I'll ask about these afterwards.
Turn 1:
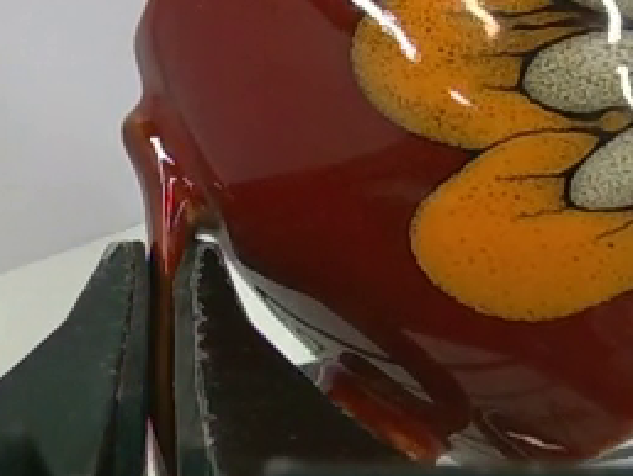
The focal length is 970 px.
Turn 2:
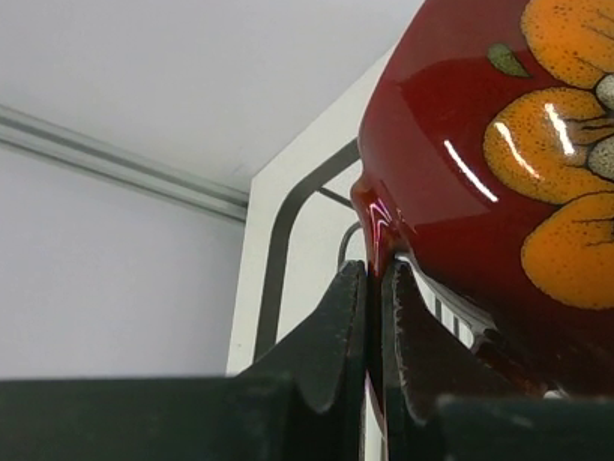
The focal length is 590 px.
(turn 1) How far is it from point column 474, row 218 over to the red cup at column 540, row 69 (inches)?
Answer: about 0.7 inches
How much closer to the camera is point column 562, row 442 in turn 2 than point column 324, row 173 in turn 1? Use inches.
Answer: 3.3 inches
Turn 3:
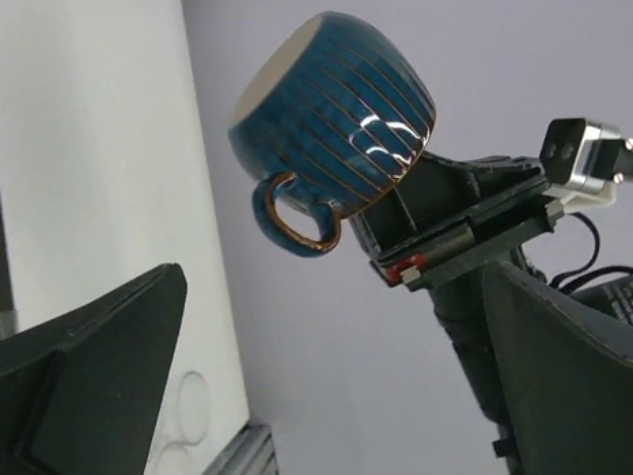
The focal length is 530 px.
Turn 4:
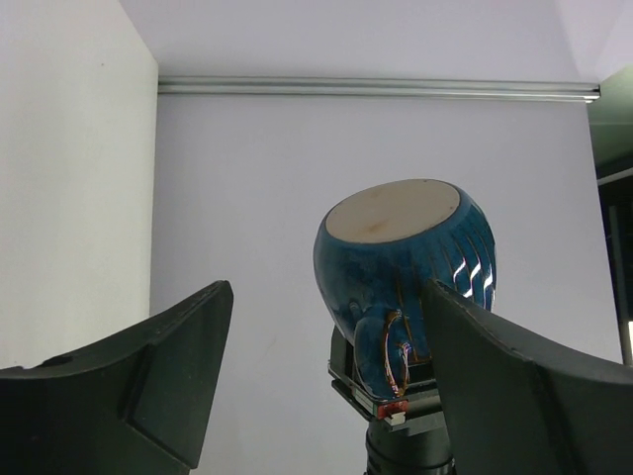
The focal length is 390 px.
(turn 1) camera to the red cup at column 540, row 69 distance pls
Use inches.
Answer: about 4.2 inches
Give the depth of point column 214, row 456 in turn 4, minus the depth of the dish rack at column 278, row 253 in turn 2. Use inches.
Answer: 16.1 inches
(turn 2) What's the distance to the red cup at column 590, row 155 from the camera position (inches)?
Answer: about 3.8 inches
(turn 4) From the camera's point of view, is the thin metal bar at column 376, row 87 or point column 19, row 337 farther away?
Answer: the thin metal bar at column 376, row 87
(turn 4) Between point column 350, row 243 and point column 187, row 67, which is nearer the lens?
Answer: point column 350, row 243
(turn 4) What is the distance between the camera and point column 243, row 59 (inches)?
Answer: about 28.5 inches
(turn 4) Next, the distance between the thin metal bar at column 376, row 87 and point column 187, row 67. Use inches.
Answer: about 15.1 inches
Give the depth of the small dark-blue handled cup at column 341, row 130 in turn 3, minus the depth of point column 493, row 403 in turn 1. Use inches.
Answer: 3.1 inches
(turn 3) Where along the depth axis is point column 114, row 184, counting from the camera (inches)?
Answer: about 21.2 inches
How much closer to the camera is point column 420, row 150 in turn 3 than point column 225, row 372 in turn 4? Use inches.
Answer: 20.1 inches
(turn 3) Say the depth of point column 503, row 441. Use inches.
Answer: about 13.1 inches
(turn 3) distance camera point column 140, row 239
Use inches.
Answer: about 22.4 inches
